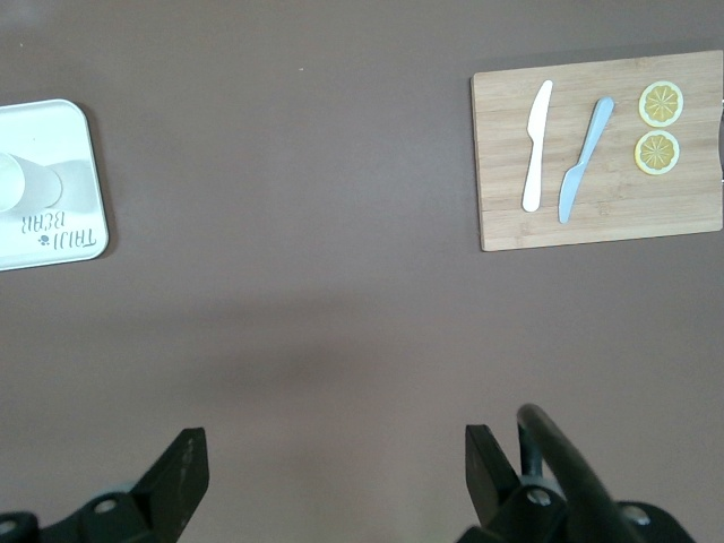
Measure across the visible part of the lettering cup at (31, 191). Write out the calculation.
Physical span ~ 6.6 cm
Edges: (31, 162), (31, 210)
Span in pixels = 210 - 162 = 48 px
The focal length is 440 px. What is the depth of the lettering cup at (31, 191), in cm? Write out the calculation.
Depth = focal length * physical span / span in pixels = 440 * 6.6 / 48 = 60.5 cm
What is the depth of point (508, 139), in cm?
58.7
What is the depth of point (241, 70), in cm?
59.4
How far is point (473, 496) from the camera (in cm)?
13.8
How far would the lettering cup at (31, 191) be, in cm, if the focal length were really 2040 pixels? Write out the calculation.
Depth = focal length * physical span / span in pixels = 2040 * 6.6 / 48 = 280.5 cm
